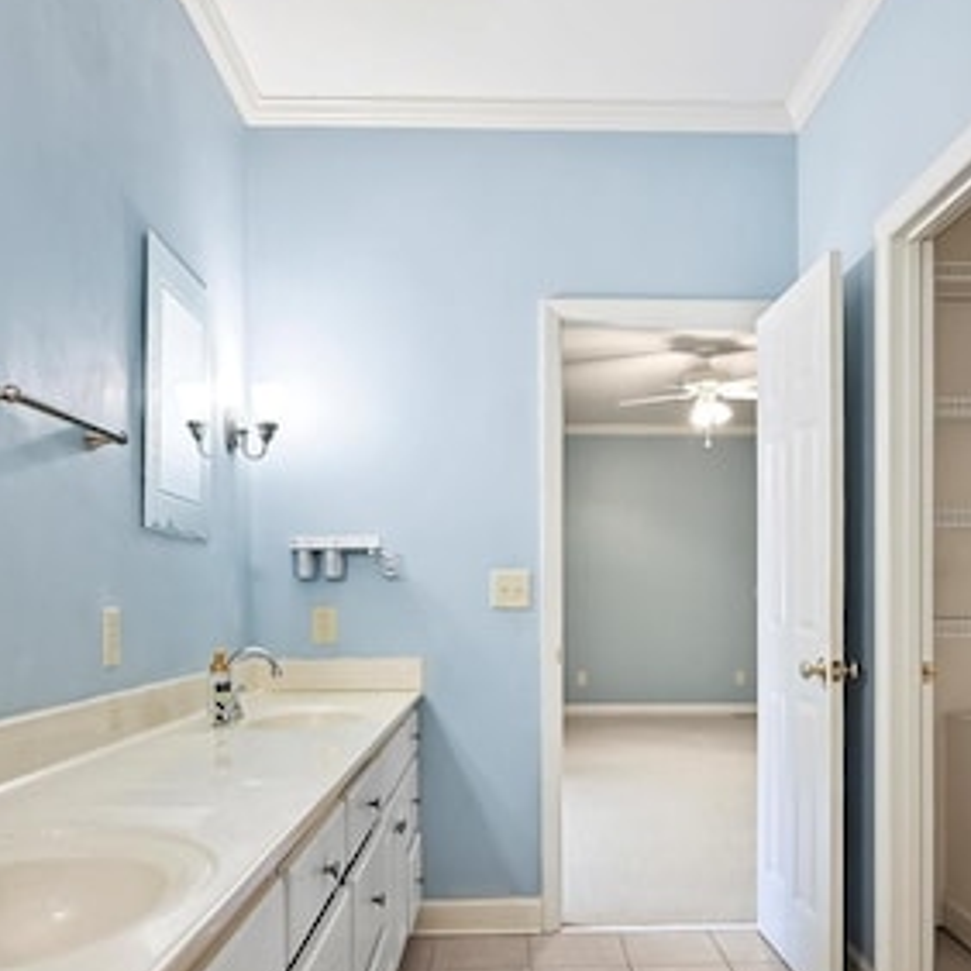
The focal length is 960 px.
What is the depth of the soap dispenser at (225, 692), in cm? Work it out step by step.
Edges: (221, 648), (224, 725)
Real size ~ 19.4 cm
Size in pixels = sqrt((224 - 221)**2 + (725 - 648)**2) = 77 px
Distance = focal length * real size / size in pixels = 960 * 19.4 / 77 = 241.9 cm
